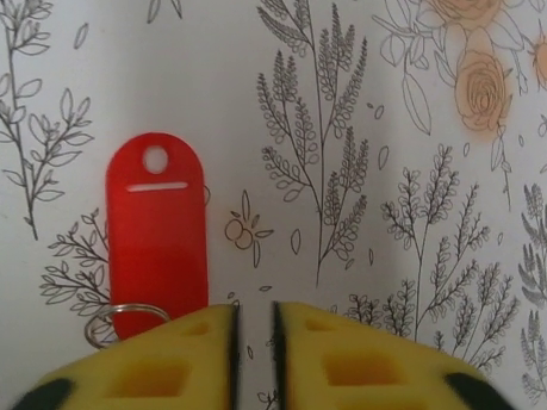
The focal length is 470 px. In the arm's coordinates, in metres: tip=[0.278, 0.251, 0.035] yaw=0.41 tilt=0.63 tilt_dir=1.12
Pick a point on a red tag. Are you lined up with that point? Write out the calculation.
Red tag: pixel (154, 180)
Spot straight below the gripper: (211, 291)
Offset right in the picture ~ -0.014 m
Offset up in the picture ~ 0.029 m
Picture right, in the arm's axes = (cos(yaw), sin(yaw)) = (cos(0.41), sin(0.41)) = (0.917, 0.399)
Picture up, in the arm's axes = (-sin(yaw), cos(yaw)) = (-0.399, 0.917)
Move = offset right * picture right + offset up * picture up = -0.014 * (0.917, 0.399) + 0.029 * (-0.399, 0.917) = (-0.024, 0.021) m
New position = tip + move = (0.278, 0.251) + (-0.024, 0.021) = (0.254, 0.272) m
Length of the move = sqrt((-0.024)**2 + 0.021**2) = 0.032 m
Lined up (within 0.02 m)? 0.032 >= 0.02, so no
